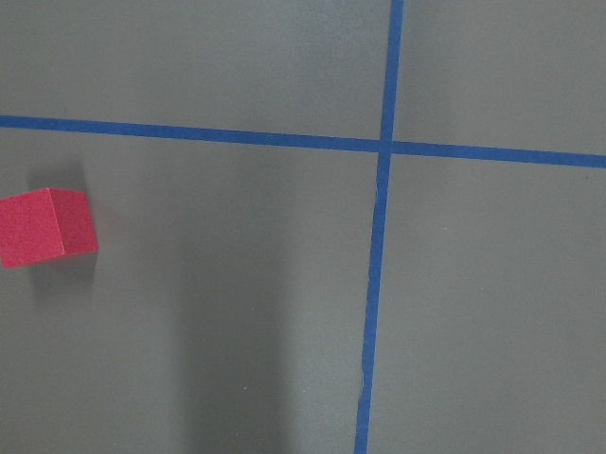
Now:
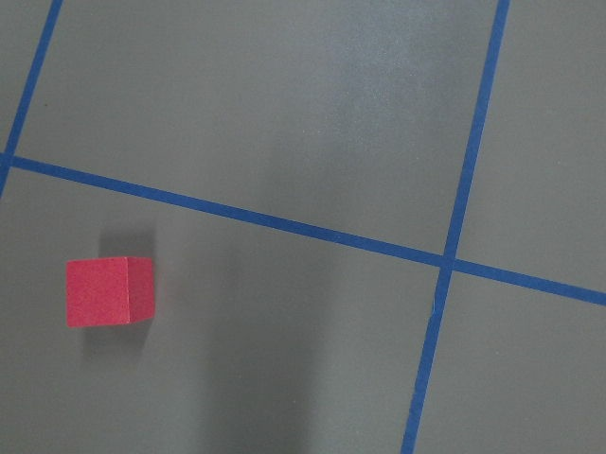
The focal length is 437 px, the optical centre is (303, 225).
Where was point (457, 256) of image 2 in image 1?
[394, 138]
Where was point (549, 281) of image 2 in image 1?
[490, 148]
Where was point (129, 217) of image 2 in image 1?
[52, 153]
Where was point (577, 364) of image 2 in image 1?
[526, 227]
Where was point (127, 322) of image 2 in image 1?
[62, 253]
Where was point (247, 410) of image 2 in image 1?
[208, 325]
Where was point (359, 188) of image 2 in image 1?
[284, 84]
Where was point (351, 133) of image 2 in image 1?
[268, 27]
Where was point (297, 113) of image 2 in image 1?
[208, 14]
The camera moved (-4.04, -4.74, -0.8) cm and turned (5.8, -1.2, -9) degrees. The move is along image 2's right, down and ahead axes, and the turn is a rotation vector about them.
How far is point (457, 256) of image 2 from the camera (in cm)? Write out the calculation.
In image 1: (394, 138)
Lens distortion: small
Corrected for the turn = (394, 138) rotated by (-5.8, 1.2, 9) degrees = (411, 199)
Disparity in y = 199 − 256 = -57 px
Pixels from centre = 199 − 225 = -26 px
Depth = (focal length × move down − pixels from centre × move ahead) / disparity = (437 × (-4.74) − (-26) × (-0.8)) / (-57) = (-2071.38 − 20.8) / (-57) = -2092.18 / (-57) = 36.7 cm
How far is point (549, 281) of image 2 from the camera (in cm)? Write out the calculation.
In image 1: (490, 148)
Lens distortion: small
Corrected for the turn = (490, 148) rotated by (-5.8, 1.2, 9) degrees = (505, 223)
Disparity in y = 223 − 281 = -58 px
Pixels from centre = 223 − 225 = -2 px
Depth = (focal length × move down − pixels from centre × move ahead) / disparity = (437 × (-4.74) − (-2) × (-0.8)) / (-58) = (-2071.38 − 1.6) / (-58) = -2072.98 / (-58) = 35.7 cm
